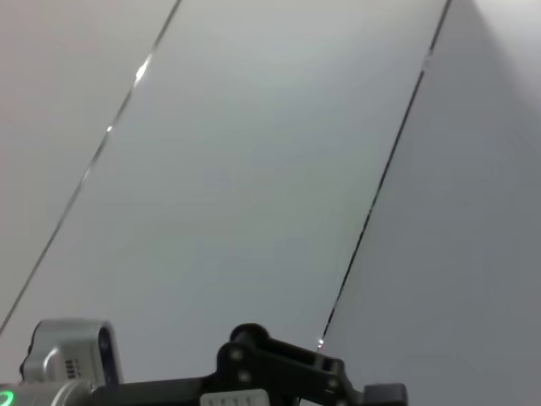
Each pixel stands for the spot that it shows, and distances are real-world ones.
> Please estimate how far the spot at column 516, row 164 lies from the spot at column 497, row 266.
about 14.0 centimeters
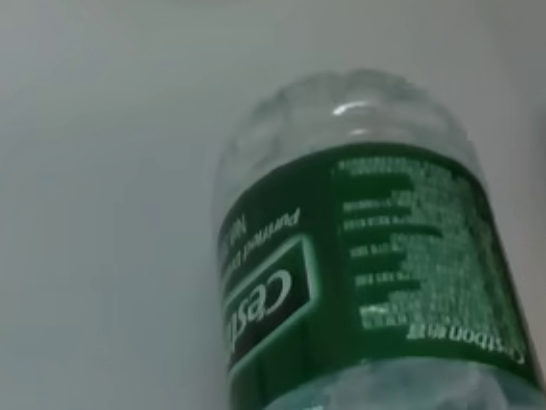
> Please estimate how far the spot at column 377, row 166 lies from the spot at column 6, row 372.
about 10.1 centimeters
